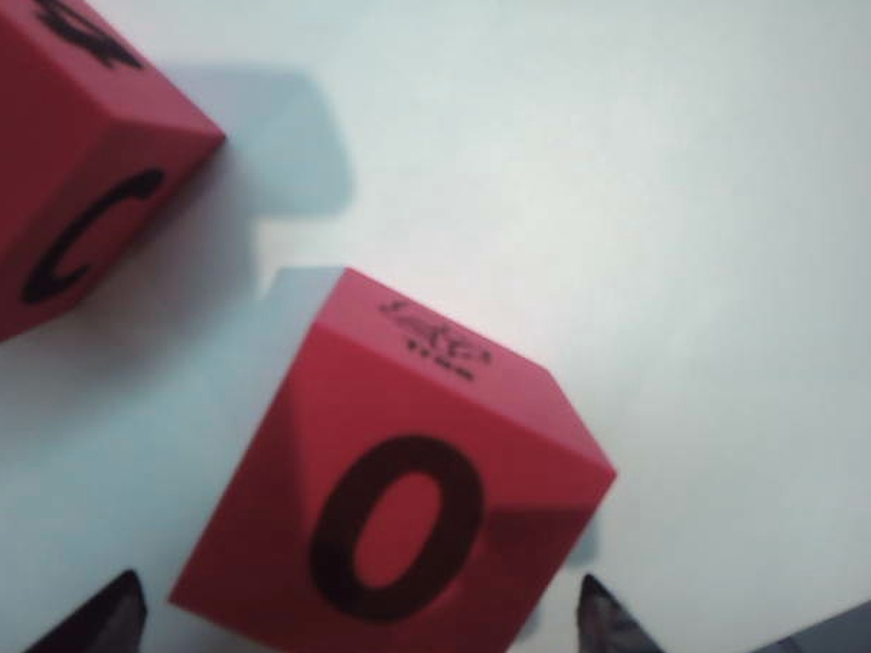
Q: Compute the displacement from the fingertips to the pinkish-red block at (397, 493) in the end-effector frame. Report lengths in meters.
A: right: 0.006 m, up: 0.012 m, forward: 0.009 m
